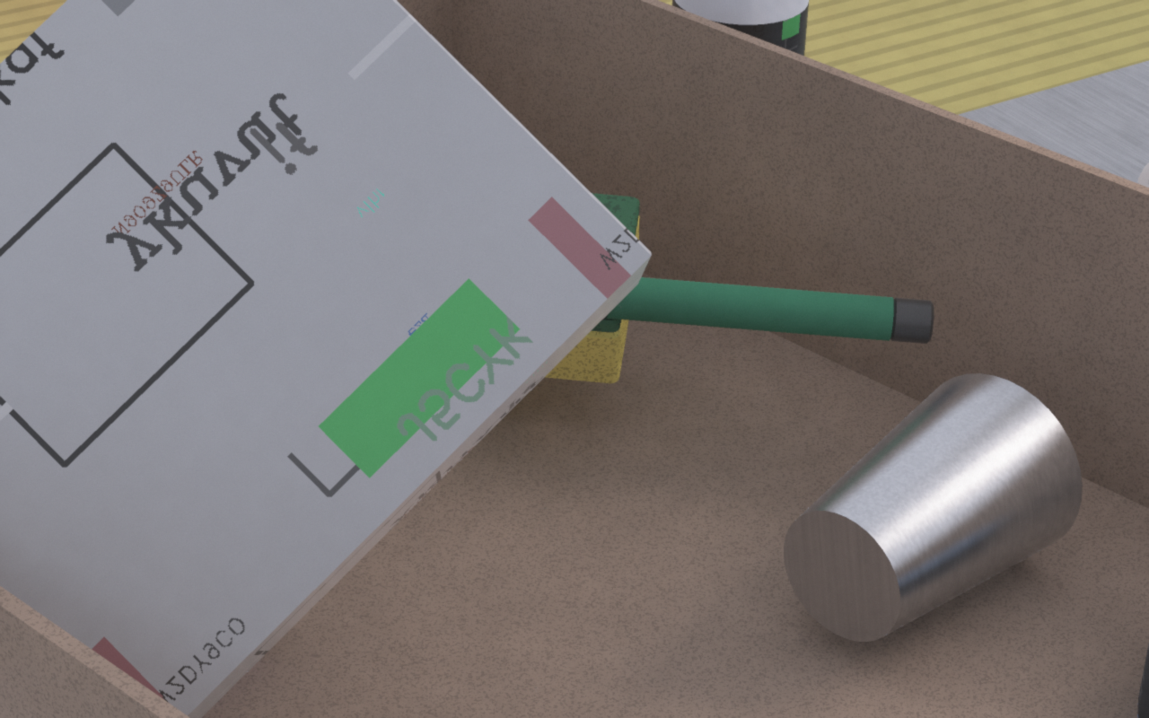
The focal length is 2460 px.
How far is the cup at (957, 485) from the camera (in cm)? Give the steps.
Physical span ≈ 10.3 cm
Endpoints: (788, 578), (1062, 428)
Span in pixels = √((1062 − 788)² + (578 − 428)²) = 312 px
Depth = focal length × physical span / span in pixels = 2460 × 10.3 / 312 = 81.2 cm
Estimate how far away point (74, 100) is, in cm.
70.2
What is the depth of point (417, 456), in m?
0.694
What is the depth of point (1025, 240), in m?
0.855
